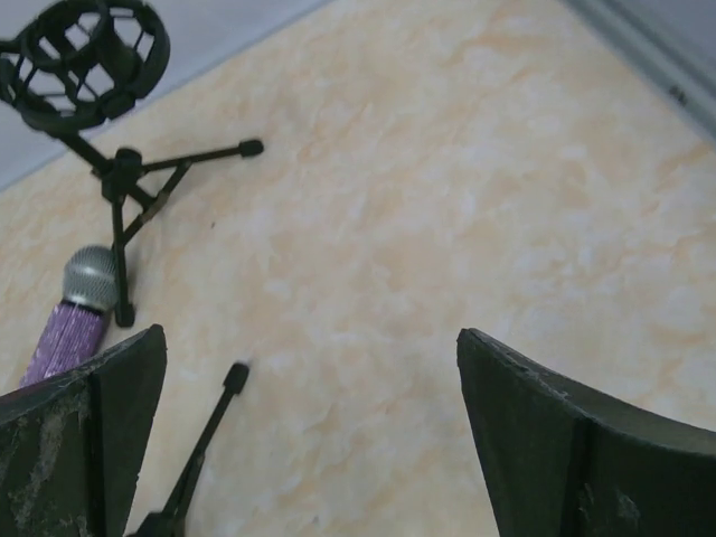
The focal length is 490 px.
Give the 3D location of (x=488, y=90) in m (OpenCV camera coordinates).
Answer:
(0.102, -0.140, 0.388)

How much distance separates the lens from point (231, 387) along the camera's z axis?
33.4 centimetres

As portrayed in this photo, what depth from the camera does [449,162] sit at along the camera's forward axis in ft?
1.211

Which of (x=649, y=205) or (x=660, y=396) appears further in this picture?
(x=649, y=205)

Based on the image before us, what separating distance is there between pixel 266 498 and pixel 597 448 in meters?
0.269

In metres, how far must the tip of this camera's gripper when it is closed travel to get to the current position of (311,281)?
0.214

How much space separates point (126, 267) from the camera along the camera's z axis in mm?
394

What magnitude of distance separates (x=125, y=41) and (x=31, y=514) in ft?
0.924

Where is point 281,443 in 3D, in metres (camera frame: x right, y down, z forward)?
(-0.050, 0.115, 0.313)

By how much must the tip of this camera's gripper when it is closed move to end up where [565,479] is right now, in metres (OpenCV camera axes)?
(0.051, 0.015, -0.061)

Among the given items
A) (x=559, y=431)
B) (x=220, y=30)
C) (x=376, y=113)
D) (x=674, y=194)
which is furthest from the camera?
(x=220, y=30)

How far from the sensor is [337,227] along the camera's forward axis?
1.229 feet

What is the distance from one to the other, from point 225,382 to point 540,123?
293mm

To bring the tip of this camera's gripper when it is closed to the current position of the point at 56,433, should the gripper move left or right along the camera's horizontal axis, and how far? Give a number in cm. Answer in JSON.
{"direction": "left", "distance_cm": 3.9}

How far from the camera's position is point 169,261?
1.357 feet

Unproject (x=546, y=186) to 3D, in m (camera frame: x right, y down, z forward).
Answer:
(0.127, -0.056, 0.337)

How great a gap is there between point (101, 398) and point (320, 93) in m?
0.396

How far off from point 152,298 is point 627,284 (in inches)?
13.75

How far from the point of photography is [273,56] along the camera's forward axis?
0.493 meters

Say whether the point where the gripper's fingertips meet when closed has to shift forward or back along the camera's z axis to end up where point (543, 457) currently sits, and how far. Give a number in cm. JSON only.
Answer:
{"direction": "back", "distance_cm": 5.3}

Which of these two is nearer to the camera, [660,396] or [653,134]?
[660,396]

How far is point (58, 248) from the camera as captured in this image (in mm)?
467

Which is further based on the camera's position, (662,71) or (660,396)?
(662,71)

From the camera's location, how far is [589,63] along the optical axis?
371 mm

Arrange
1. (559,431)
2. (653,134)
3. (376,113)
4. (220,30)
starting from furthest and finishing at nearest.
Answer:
(220,30) > (376,113) > (653,134) > (559,431)

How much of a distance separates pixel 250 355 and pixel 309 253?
89mm

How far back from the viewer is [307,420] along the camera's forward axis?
1.032 ft
